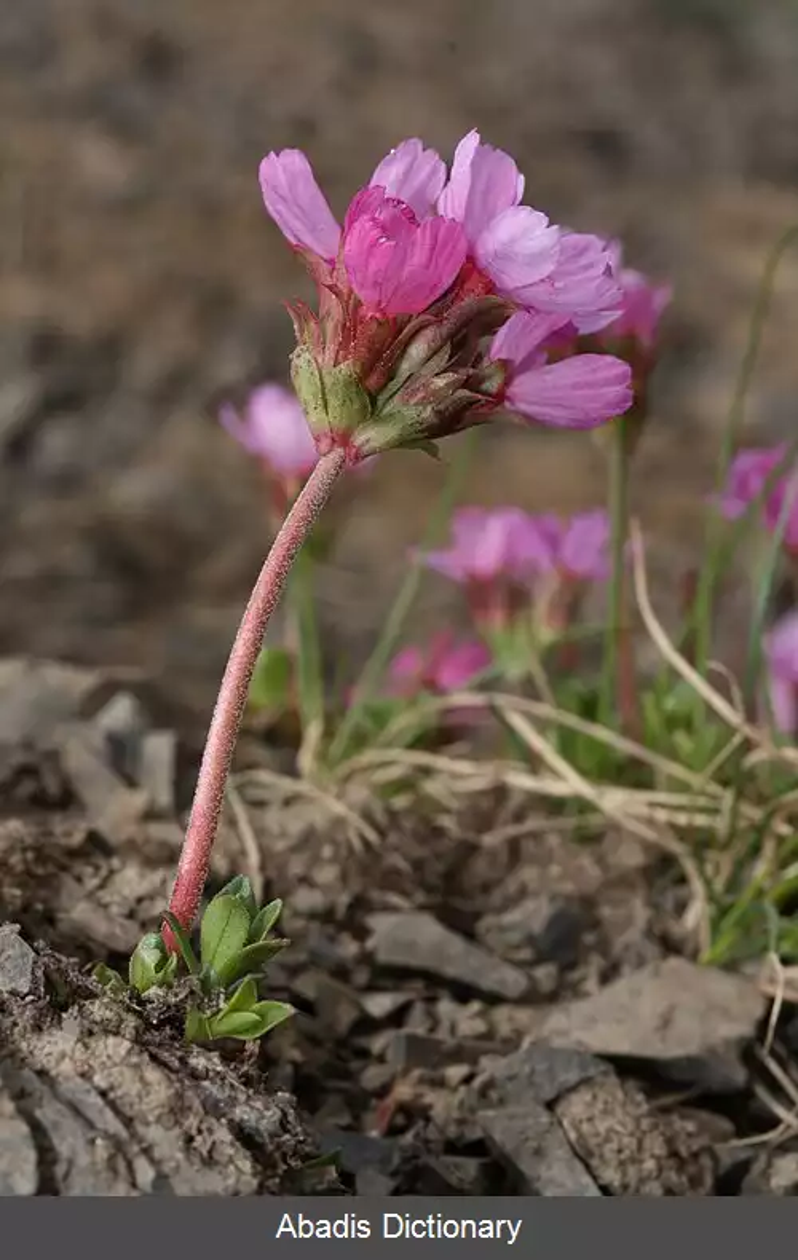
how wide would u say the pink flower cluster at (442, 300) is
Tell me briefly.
Roughly 0.025 m.
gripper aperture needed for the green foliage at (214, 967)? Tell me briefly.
The green foliage at (214, 967): about 0.012 m.
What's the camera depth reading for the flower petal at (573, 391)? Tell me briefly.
Somewhere near 0.156 m.
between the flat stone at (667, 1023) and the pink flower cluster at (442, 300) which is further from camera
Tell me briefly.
The flat stone is farther.
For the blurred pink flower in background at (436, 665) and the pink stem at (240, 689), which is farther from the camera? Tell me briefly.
The blurred pink flower in background, it's more distant.
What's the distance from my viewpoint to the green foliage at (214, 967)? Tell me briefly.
It's about 0.152 m away.
